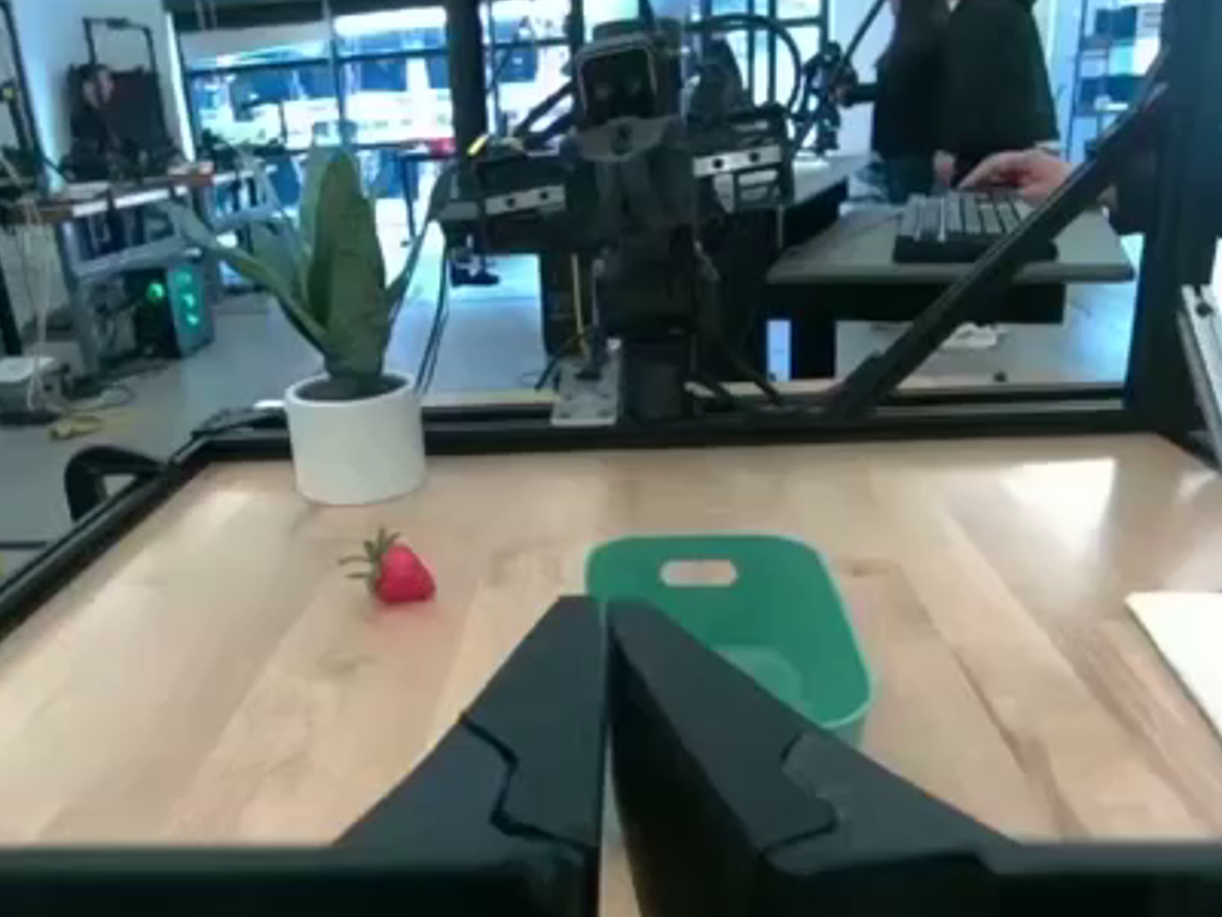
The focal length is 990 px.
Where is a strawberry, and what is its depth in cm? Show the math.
Location: (398, 576)
Edges: (364, 545), (420, 601)
Size in the image = √((420 - 364)² + (601 - 545)²) = 79 px
Actual size ≈ 4.4 cm
Depth = focal length × actual size / size in the image = 990 × 4.4 / 79 = 55.1 cm
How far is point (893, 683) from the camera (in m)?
0.44
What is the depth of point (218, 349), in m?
4.91
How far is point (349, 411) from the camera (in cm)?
67.2
